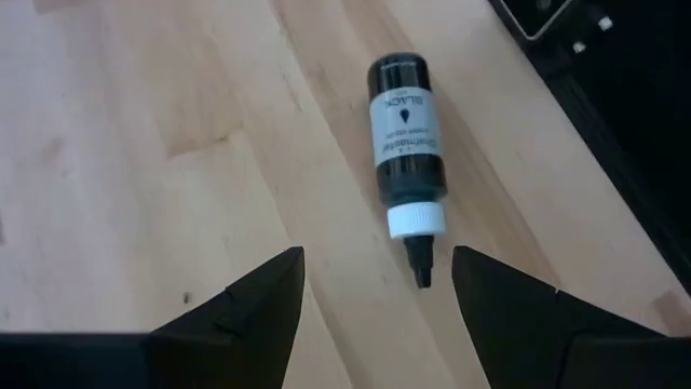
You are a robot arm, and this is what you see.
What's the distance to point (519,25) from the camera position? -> around 22.1 centimetres
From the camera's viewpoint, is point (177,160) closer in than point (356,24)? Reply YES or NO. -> YES
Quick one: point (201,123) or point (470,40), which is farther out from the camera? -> point (470,40)
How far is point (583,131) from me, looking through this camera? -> around 21.7 centimetres
